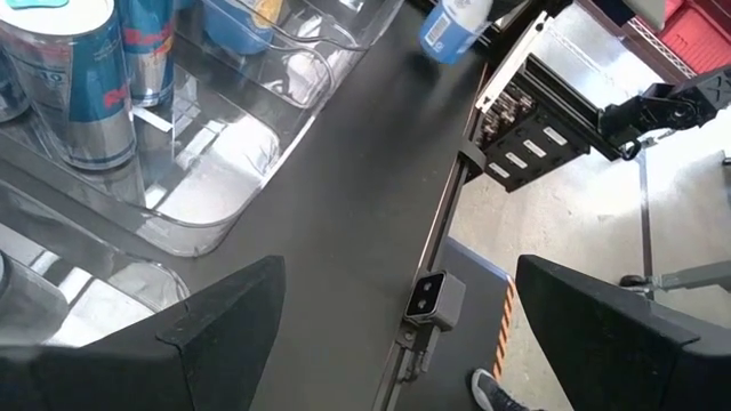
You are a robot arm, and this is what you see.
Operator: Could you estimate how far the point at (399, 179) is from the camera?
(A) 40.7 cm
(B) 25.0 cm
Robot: A
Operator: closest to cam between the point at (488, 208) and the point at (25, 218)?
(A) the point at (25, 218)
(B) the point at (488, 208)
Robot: A
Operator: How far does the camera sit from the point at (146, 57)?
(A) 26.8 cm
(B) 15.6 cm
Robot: A
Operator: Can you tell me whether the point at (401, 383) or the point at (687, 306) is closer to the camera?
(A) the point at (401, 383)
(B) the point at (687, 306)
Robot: A
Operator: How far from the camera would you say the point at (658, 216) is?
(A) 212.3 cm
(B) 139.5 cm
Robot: A
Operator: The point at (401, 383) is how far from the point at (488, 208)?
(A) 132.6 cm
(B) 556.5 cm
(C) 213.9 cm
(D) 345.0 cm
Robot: A
